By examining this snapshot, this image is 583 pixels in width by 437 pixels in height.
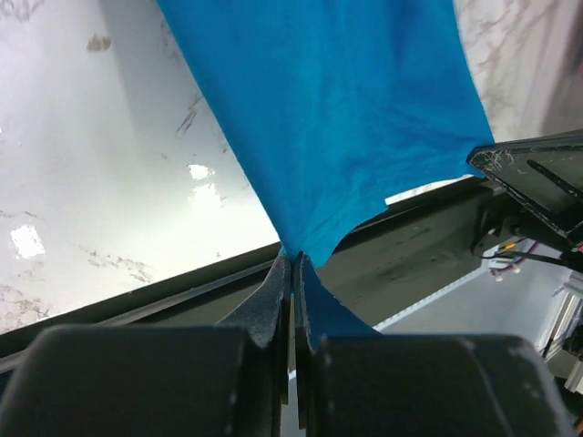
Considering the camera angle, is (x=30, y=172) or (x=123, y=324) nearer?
(x=30, y=172)

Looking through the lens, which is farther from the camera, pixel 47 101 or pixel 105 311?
pixel 105 311

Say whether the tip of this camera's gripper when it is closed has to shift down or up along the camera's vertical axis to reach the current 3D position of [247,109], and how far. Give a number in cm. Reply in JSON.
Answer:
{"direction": "up", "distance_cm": 8.4}

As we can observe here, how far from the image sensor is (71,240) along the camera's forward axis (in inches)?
7.54

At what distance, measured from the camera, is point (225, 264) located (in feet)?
0.835

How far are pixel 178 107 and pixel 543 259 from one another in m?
0.508

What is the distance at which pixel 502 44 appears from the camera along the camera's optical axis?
1.049 ft

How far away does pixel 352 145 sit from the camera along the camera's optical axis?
0.257m

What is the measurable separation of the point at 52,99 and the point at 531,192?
0.287 metres

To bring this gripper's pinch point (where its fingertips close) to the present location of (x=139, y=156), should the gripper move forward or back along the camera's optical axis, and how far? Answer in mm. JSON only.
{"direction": "forward", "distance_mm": 44}

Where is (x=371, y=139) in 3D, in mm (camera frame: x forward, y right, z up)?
(263, 55, 59)

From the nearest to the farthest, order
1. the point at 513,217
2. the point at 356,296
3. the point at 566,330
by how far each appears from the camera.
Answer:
the point at 356,296
the point at 513,217
the point at 566,330

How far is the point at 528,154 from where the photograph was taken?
230 millimetres

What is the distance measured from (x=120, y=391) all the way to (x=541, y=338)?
96.6 centimetres

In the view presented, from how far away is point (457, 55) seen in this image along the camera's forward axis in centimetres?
24.9

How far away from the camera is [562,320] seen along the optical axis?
0.821m

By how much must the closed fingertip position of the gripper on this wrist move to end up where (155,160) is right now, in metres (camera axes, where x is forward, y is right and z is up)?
(0.049, -0.077, 0.052)

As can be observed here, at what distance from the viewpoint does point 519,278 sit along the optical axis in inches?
22.31

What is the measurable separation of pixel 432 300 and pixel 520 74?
0.265 metres

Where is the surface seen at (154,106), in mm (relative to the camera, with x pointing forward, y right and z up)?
(187, -75, 60)

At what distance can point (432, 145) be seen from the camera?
266 millimetres

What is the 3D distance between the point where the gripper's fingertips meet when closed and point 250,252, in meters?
0.117

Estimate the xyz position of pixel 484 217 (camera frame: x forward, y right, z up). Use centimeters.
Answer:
(41.3, 21.8, 0.3)

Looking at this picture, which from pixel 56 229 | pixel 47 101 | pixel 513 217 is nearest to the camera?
pixel 47 101

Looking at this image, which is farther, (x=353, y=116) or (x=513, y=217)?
(x=513, y=217)

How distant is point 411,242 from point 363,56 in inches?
7.72

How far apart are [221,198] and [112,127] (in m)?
0.075
